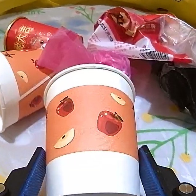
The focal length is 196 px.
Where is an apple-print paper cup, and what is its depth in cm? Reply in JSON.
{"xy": [91, 123], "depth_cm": 10.4}
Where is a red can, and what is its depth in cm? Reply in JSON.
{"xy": [27, 35], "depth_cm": 20.4}
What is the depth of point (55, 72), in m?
0.165
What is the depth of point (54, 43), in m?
0.146
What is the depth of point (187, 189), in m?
0.072
